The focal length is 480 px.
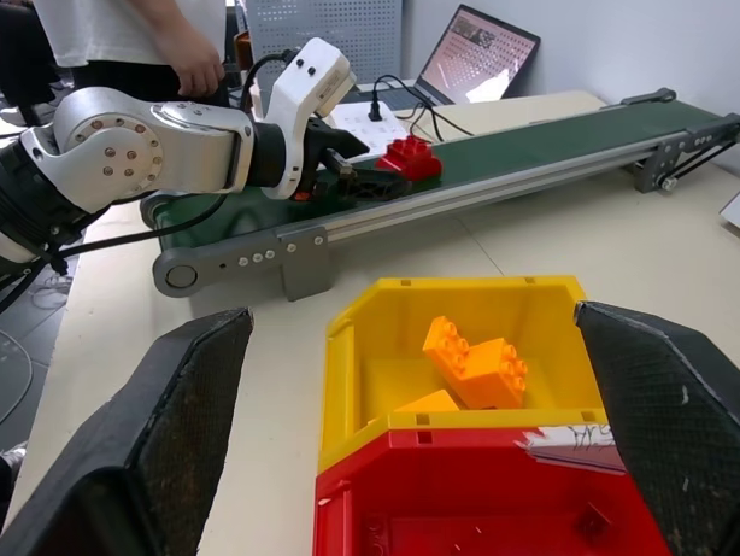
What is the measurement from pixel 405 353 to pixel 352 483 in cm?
13.7

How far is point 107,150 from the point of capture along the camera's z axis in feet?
0.94

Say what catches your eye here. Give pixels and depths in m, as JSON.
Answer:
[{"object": "person", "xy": [134, 37], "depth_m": 0.837}]

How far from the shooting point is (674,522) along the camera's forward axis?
7.0cm

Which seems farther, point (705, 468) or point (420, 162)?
point (420, 162)

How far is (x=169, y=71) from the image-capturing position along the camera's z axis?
0.88 metres

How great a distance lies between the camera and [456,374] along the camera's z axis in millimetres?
313

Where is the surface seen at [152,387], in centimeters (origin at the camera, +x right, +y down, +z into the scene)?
(-3.0, 1.5, 6.6)

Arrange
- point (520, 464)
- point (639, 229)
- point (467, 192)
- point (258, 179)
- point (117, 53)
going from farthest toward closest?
1. point (117, 53)
2. point (639, 229)
3. point (467, 192)
4. point (258, 179)
5. point (520, 464)

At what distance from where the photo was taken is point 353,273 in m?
0.46

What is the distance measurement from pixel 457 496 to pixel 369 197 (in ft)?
0.81

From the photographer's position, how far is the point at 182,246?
35.8 cm

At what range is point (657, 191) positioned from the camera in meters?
0.61

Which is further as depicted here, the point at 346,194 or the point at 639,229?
the point at 639,229

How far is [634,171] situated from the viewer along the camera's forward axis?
60.6 centimetres

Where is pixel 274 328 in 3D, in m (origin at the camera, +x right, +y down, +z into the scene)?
(-0.081, 0.043, 0.401)

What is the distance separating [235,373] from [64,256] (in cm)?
30.8

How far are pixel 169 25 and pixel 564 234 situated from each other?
0.71 meters
